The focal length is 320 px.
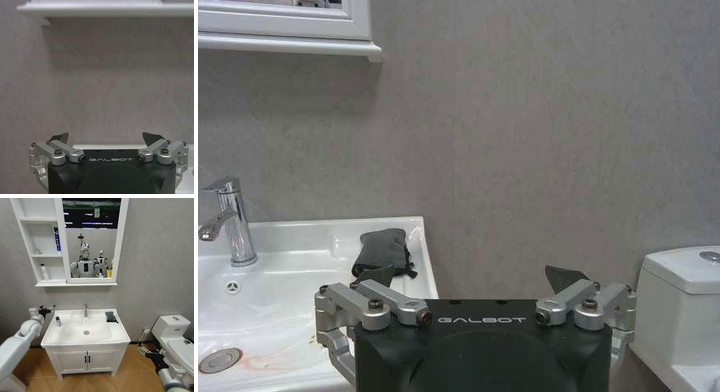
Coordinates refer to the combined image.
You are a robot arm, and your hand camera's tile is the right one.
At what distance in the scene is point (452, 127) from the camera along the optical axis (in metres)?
0.774

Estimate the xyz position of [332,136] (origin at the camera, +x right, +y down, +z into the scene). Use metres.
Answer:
(-0.280, -0.144, 0.728)

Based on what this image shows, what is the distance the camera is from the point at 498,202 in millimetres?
849

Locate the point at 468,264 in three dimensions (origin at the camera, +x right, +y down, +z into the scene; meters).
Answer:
(0.039, 0.181, 0.886)

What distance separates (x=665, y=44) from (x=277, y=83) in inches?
36.92

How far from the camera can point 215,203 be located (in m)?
0.722

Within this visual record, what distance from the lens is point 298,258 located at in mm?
730

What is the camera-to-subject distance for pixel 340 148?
2.424 feet

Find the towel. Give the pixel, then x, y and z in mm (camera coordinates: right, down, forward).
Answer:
(381, 252), at (-153, 112, 672)

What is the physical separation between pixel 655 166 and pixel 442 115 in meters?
0.619

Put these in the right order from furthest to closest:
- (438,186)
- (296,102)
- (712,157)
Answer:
1. (712,157)
2. (438,186)
3. (296,102)

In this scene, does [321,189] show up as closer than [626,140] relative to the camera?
Yes

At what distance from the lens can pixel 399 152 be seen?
76.7 centimetres

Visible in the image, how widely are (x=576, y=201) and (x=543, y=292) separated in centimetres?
28.9

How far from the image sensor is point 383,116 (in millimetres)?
738

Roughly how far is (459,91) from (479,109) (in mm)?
66

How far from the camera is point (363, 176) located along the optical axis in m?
0.767

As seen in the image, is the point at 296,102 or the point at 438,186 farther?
the point at 438,186
